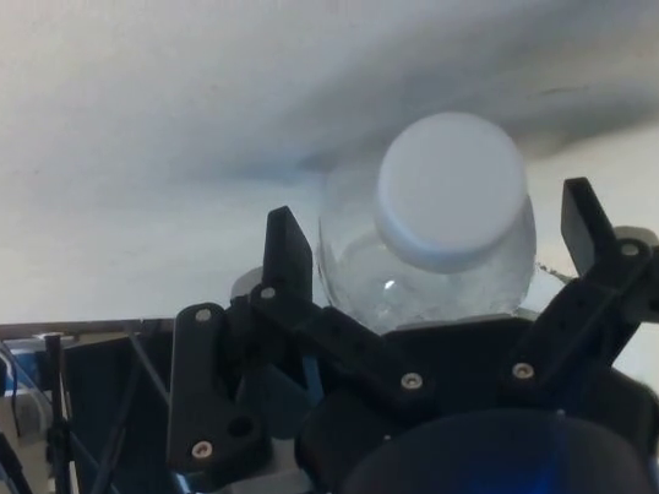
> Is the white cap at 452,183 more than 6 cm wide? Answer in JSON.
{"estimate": false}
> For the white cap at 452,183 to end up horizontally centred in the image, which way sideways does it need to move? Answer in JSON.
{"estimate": "left"}
